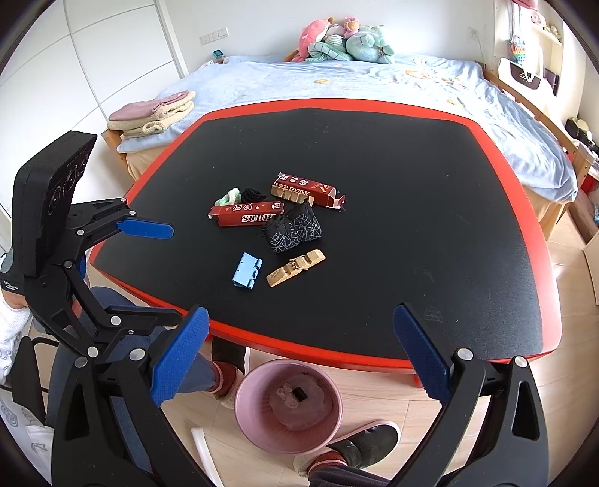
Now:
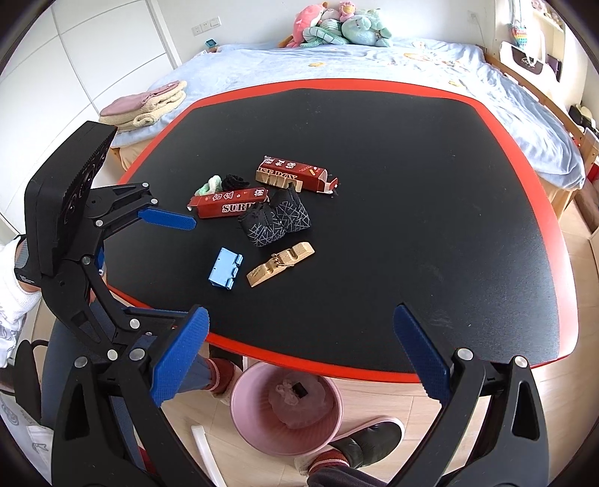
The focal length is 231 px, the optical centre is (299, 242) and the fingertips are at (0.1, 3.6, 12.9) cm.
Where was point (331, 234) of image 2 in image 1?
[340, 243]
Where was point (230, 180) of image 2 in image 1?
[249, 193]
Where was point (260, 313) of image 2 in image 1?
[278, 309]
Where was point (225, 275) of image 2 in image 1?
[247, 276]
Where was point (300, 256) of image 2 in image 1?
[314, 262]
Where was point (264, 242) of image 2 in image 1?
[283, 249]
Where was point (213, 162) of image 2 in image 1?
[227, 174]
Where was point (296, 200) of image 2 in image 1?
[310, 214]
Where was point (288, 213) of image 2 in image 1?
[304, 225]
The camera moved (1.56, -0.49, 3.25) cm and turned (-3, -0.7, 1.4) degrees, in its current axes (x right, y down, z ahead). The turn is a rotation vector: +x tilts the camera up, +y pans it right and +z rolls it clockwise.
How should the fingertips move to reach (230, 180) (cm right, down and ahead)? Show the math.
Match in image 1: (249, 193)
Lens distortion: too large to triangulate
Depth by eye ≈ 23.4 cm
Right of the camera ≈ -7.3 cm
Down from the camera ≈ -6.7 cm
Offset = (right, down, depth) - fingertips = (-7.3, -6.7, 23.4) - (0.1, 3.6, 12.9) = (-7.4, -10.3, 10.5) cm
If I closed now, would that point be between the fingertips? no
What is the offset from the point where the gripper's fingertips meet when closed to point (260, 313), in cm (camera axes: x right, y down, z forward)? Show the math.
Match in image 1: (278, 309)
Lens distortion: small
Without the rotation = (278, 309) rotated by (3, 0.7, -1.4) degrees = (283, 296)
Parallax in x = 283 - 260 = 23 px
Pixels from centre = 283 - 299 = -16 px
Depth = (focal length · move right - pixels from centre · move ahead) / parallax = (231 · 1.56 - (-16) · 3.25) / 23 = (360.36 - (-52)) / 23 = 412.36 / 23 = 17.9 cm
Right of the camera ≈ -3.2 cm
Down from the camera ≈ 5.7 cm
Offset = (right, down, depth) - fingertips = (-3.2, 5.7, 17.9) - (0.1, 3.6, 12.9) = (-3.3, 2.1, 5.0) cm
If I closed now, would that point be between the fingertips? no
